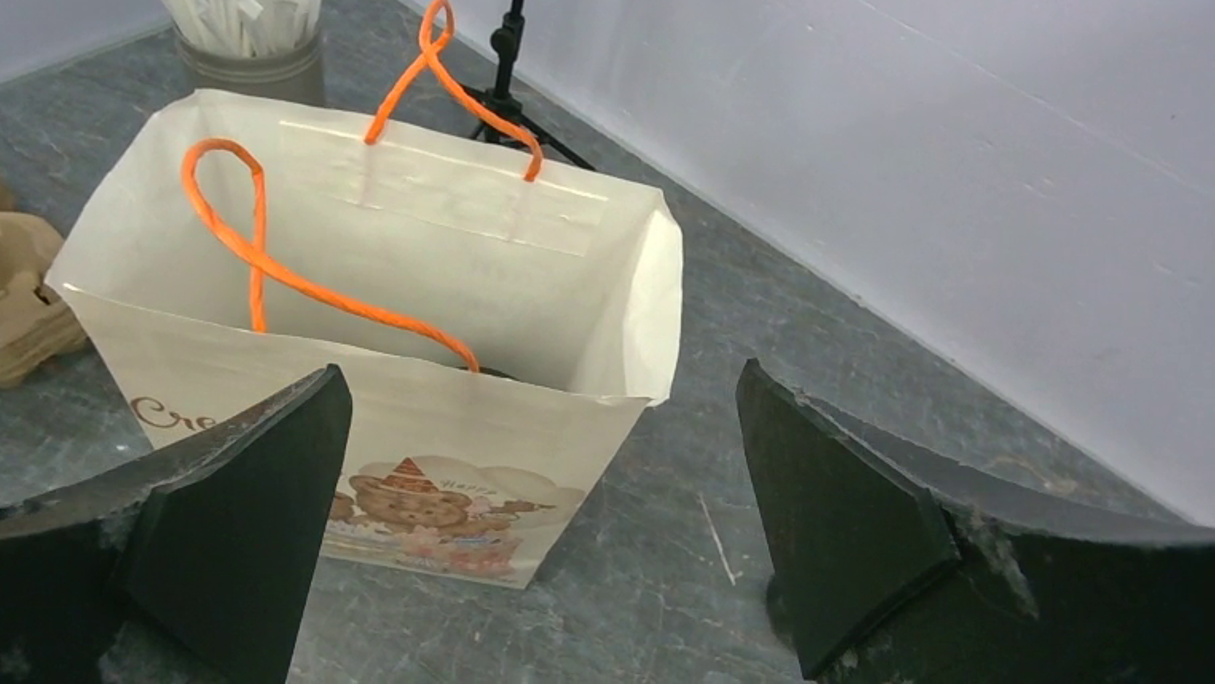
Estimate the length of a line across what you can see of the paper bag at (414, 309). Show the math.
True span ≈ 23.4 cm
Edge pixels: (155, 115), (612, 457)
Apparent span = √((612 - 155)² + (457 - 115)²) = 571 px
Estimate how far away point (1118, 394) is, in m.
0.614
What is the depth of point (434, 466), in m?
0.297
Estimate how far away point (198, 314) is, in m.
0.319
